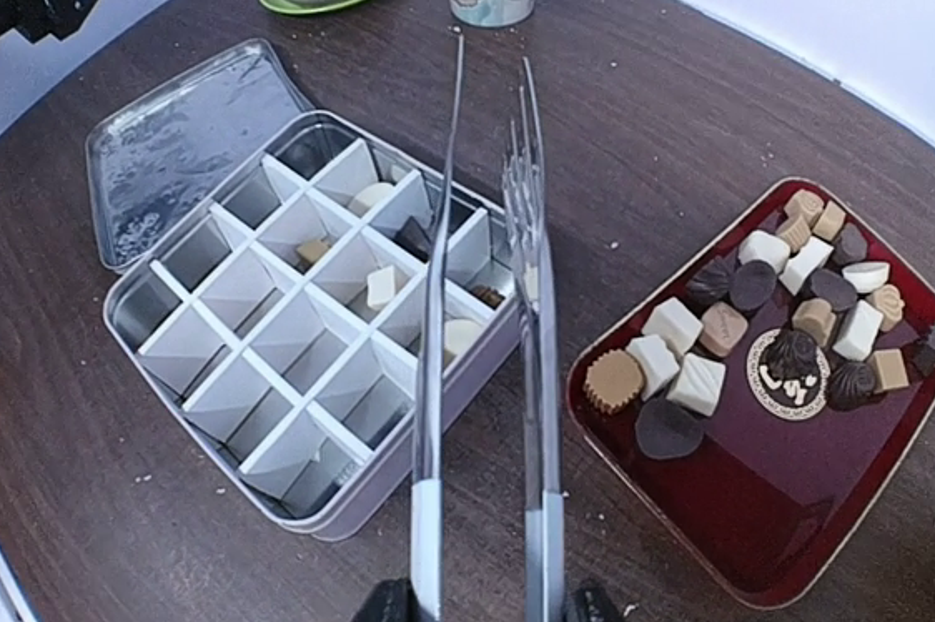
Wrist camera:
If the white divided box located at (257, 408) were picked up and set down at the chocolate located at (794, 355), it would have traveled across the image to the right.
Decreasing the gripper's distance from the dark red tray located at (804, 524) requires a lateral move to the right.
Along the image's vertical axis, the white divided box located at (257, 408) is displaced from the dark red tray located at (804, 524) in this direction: up.
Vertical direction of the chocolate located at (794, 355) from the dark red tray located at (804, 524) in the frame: up
